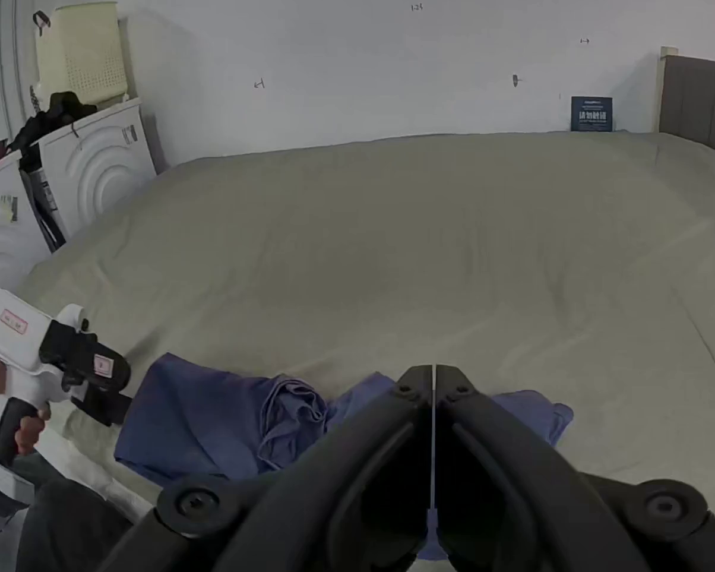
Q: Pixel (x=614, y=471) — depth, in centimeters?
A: about 20.0 centimeters
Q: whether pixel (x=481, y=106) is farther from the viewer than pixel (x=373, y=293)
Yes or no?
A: yes
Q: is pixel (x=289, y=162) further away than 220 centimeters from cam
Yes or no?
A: no
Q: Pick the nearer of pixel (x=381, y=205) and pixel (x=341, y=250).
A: pixel (x=341, y=250)
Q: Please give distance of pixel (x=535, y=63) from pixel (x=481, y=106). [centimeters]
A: about 26.3 centimeters
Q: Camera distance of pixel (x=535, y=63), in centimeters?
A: about 87.7 centimeters
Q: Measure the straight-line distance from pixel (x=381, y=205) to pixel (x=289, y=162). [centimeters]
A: about 54.7 centimeters
